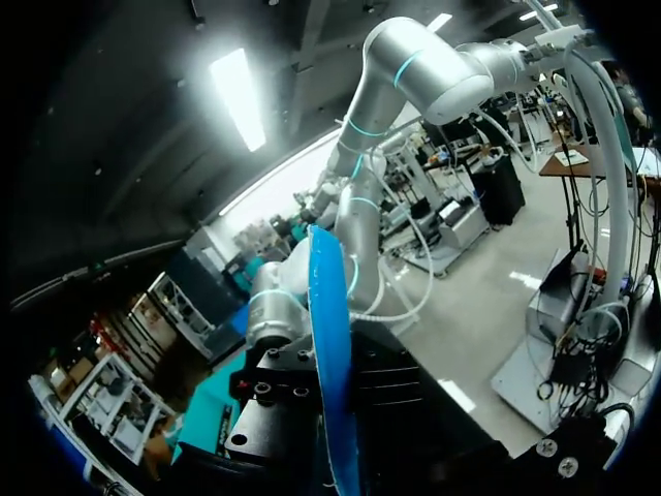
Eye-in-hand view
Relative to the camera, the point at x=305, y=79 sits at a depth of 2.396 meters.
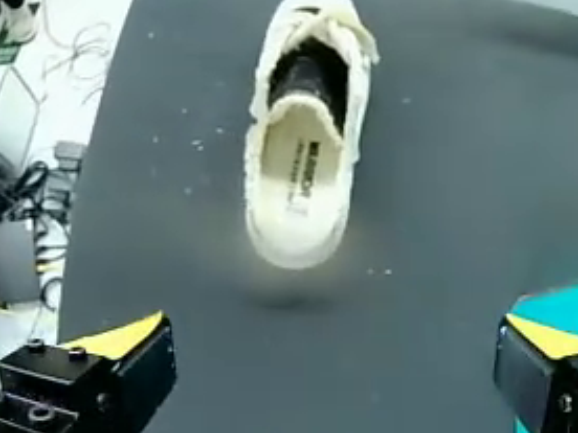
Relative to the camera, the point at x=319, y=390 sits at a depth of 0.320 meters.
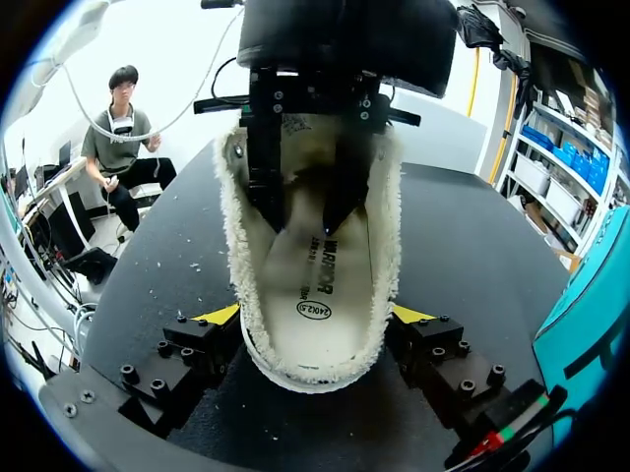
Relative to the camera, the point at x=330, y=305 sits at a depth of 0.105 meters.
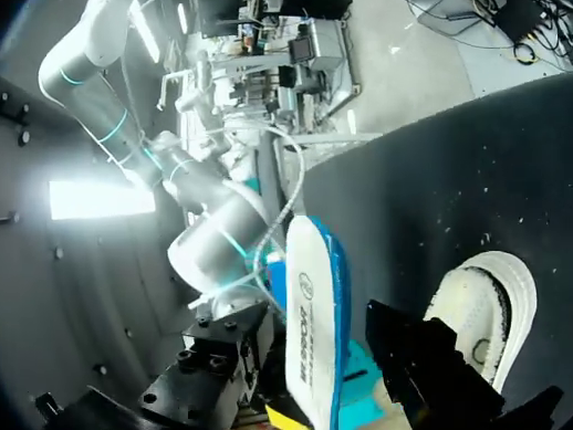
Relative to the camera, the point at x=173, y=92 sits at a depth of 4.132 meters.
